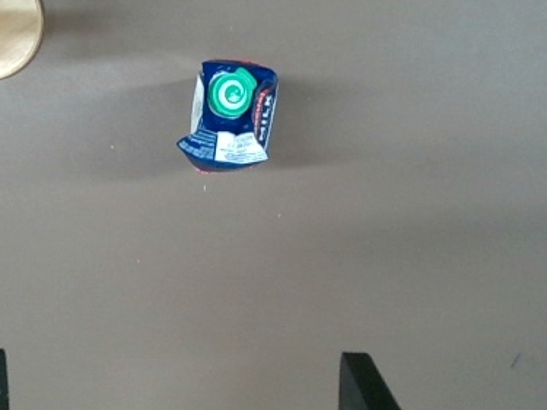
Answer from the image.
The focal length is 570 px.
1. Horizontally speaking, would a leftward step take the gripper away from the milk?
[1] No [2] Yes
2
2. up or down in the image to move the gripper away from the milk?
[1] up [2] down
2
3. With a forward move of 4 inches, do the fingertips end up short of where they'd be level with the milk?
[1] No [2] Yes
2
